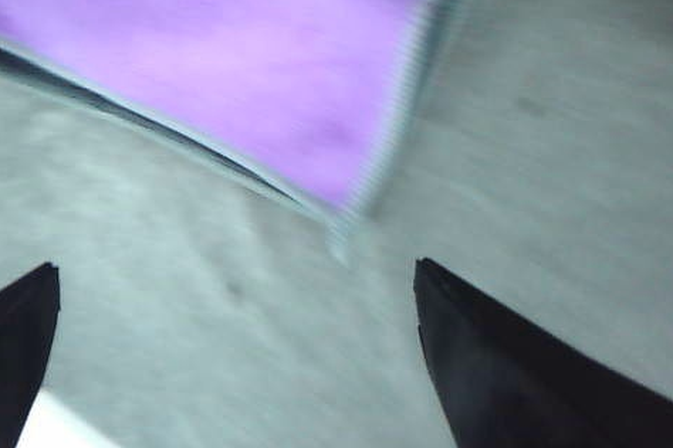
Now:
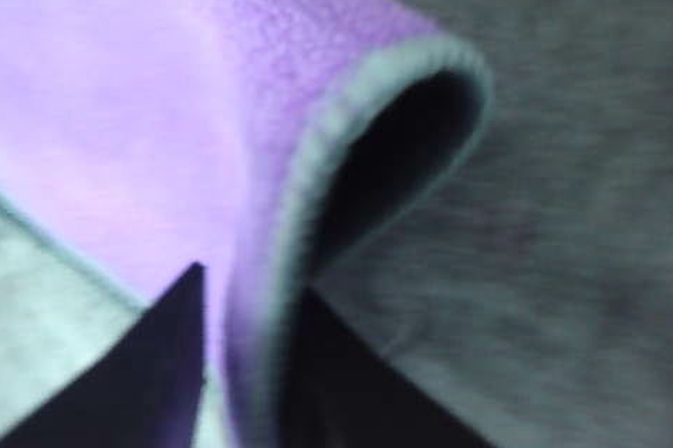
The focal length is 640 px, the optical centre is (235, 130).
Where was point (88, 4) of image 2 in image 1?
out of view
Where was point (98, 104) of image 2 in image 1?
[182, 7]
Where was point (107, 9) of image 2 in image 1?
out of view
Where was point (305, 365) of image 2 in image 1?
on the gripper
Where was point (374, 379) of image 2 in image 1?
on the gripper
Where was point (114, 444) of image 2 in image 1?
on the gripper
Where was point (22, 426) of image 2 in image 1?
on the gripper
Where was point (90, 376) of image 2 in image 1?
on the gripper
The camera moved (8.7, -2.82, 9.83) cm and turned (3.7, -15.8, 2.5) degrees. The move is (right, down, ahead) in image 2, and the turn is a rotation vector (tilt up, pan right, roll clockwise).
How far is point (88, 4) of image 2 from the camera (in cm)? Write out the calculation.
Same point in image 1: out of view, so can't triangulate
Depth ≈ 16.2 cm
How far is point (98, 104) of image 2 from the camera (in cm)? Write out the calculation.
Same point in image 1: (182, 7)
Lens distortion: small
Corrected for the turn = (182, 7) rotated by (-3.7, 15.8, -2.5) degrees = (355, 47)
Disparity in x = 355 − 98 = 257 px
Pixels from centre = 355 − 235 = 120 px
Depth = (focal length × move right − pixels from centre × move ahead) / disparity = (640 × 8.7 − 120 × 9.83) / 257 = (5568 − 1179.6) / 257 = 4388.4 / 257 = 17.1 cm
